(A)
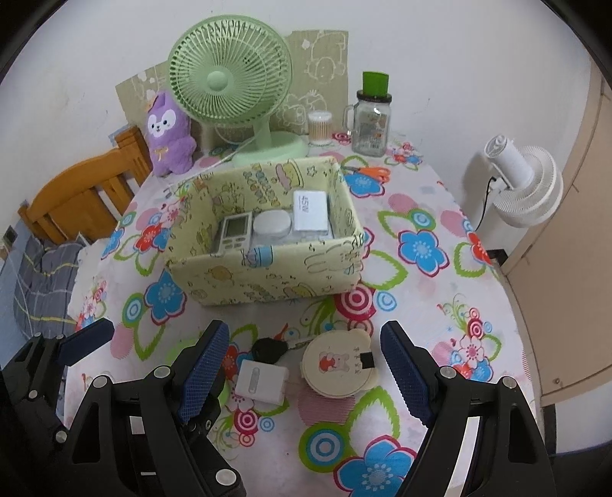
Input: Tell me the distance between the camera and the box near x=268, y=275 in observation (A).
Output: about 0.226 metres
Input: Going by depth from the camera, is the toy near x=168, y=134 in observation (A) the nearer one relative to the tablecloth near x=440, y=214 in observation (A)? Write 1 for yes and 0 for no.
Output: 0
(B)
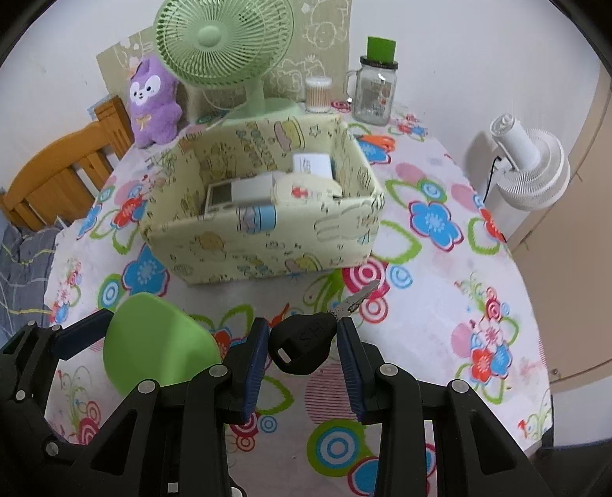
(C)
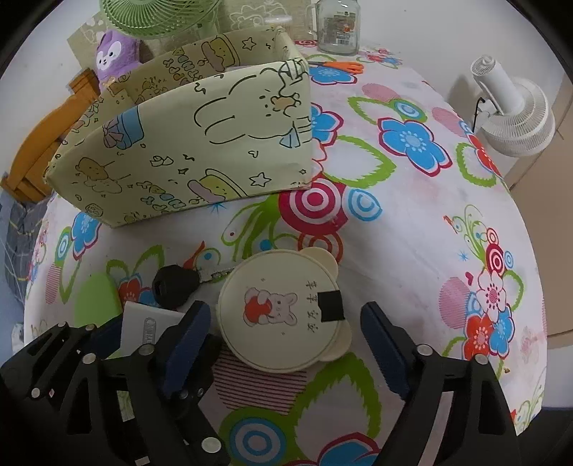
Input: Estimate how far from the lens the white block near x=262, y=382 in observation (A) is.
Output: about 0.202 metres
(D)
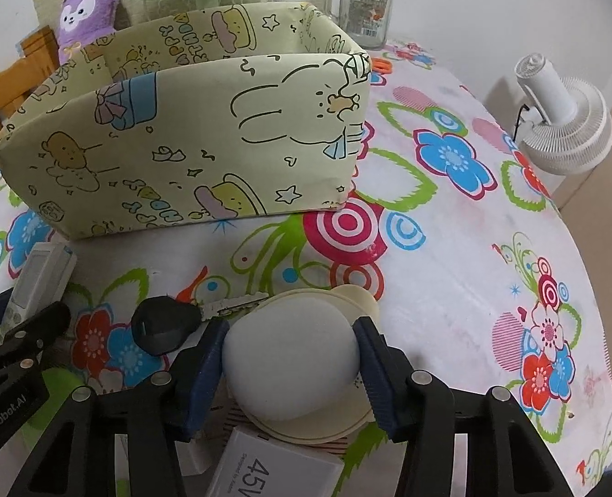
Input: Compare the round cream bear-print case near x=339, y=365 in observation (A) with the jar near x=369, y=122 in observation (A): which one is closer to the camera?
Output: the round cream bear-print case
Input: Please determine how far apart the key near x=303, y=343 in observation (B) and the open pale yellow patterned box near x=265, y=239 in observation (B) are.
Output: about 0.091 metres
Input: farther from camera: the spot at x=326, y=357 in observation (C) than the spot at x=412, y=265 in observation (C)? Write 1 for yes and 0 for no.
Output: 0
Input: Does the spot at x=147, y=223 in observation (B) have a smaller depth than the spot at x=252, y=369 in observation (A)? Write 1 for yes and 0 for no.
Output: 1
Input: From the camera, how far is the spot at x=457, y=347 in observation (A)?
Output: about 0.224 metres
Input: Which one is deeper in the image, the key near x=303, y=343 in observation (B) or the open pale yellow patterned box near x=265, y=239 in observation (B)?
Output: the open pale yellow patterned box
